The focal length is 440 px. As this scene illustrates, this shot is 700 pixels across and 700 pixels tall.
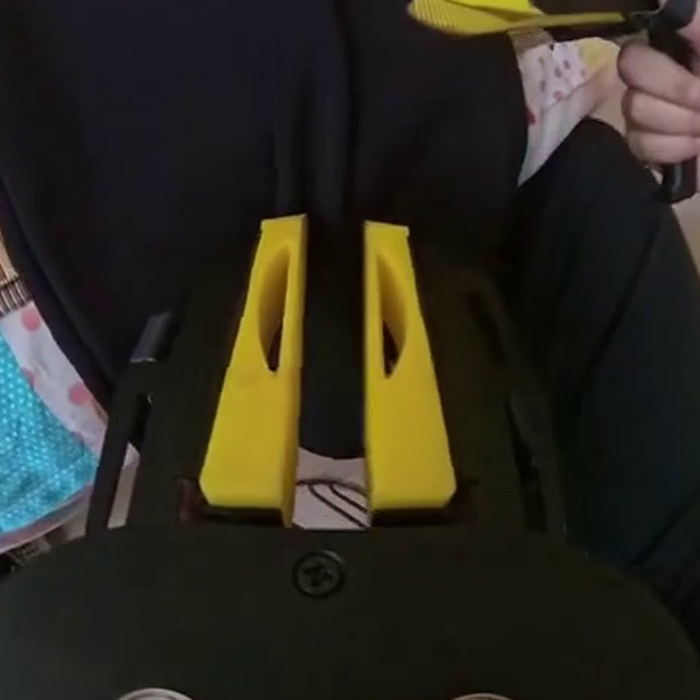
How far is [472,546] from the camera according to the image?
0.058m

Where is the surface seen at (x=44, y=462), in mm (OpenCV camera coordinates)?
(-152, 66, 192)

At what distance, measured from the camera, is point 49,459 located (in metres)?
0.193

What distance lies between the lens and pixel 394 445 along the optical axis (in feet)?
0.248

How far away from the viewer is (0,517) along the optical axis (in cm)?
18.4

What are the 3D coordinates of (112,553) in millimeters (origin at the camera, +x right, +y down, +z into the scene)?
(-32, 31, 55)

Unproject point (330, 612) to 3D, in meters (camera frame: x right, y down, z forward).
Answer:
(-0.002, 0.034, 0.052)

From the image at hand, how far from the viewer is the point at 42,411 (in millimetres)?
182

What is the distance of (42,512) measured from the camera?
7.88 inches

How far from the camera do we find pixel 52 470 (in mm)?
197

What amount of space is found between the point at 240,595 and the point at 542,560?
0.132 feet

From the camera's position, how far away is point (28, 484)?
0.190 metres

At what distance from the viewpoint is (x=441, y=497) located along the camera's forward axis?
0.230ft
